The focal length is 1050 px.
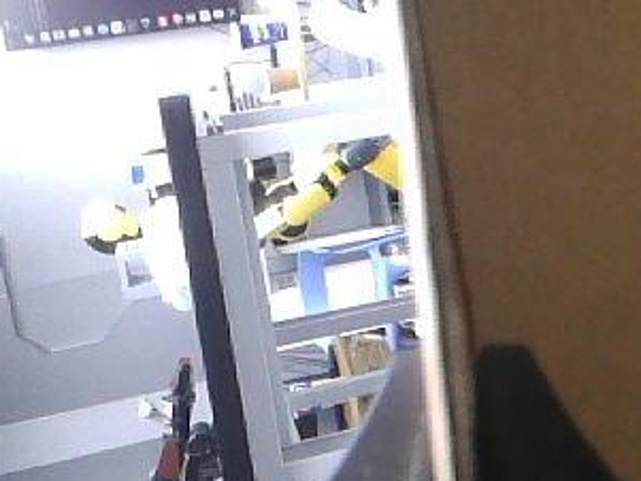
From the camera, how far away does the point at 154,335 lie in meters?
5.951

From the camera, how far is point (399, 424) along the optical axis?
0.327 feet

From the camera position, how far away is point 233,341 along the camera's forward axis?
1.919m

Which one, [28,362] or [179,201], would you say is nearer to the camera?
[179,201]

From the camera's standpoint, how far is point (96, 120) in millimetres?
5688

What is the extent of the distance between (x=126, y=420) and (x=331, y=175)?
2556 millimetres

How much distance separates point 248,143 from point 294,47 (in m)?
2.414

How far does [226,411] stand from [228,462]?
90 millimetres

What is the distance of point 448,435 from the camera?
0.315 ft

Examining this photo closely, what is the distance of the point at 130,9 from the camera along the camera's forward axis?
5636 millimetres

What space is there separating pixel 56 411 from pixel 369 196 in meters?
2.043

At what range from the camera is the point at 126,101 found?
5700 mm

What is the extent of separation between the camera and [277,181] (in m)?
4.260

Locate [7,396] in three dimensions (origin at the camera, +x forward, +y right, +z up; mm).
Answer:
(5874, -1606, -801)

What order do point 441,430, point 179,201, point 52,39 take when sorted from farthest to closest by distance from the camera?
1. point 52,39
2. point 179,201
3. point 441,430

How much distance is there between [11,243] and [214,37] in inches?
58.46

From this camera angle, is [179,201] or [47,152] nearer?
[179,201]

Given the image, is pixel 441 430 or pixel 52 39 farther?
pixel 52 39

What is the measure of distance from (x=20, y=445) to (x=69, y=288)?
849mm

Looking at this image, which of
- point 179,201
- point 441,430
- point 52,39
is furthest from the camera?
point 52,39

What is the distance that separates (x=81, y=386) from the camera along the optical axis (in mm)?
5934

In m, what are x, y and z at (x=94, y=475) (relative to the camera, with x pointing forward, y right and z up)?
(5.719, -1.127, -1.187)

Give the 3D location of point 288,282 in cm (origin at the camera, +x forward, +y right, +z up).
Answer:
(580.0, -16.8, -22.2)
